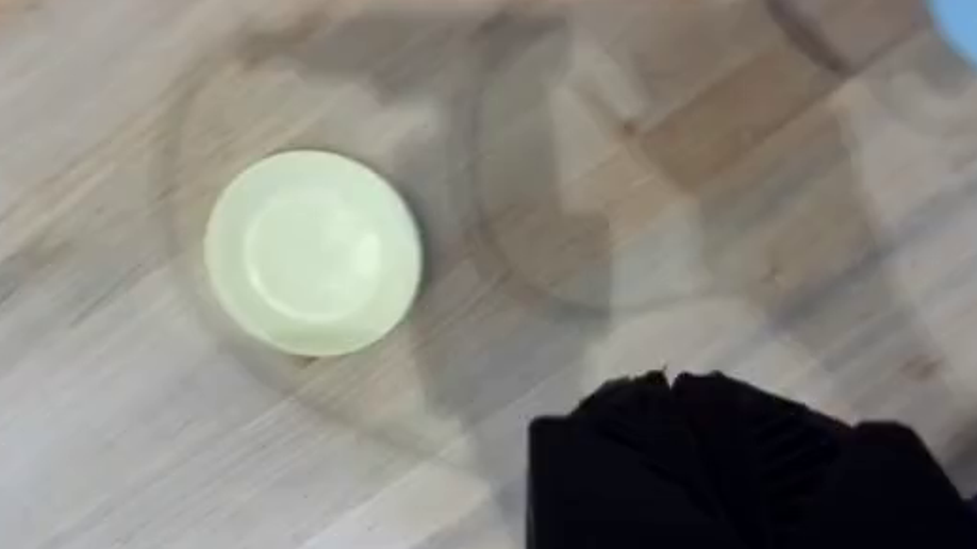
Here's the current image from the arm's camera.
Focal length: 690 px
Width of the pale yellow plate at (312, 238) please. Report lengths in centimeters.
11.5
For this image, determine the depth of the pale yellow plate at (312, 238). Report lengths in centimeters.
38.4
